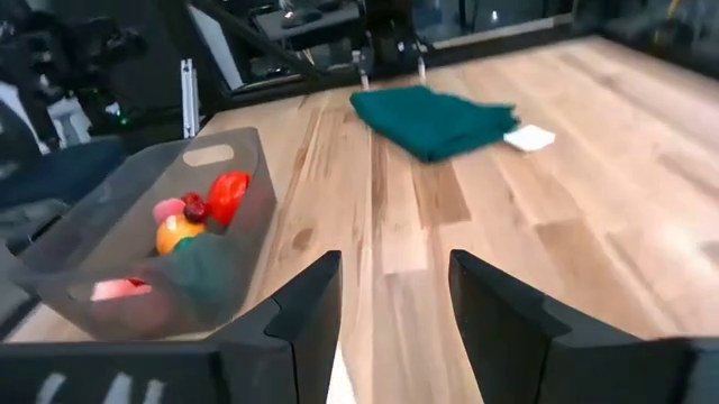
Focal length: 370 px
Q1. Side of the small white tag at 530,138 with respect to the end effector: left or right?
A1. right

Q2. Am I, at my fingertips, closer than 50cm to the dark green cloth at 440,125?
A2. yep

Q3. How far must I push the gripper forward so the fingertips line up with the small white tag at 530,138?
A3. about 30.5cm

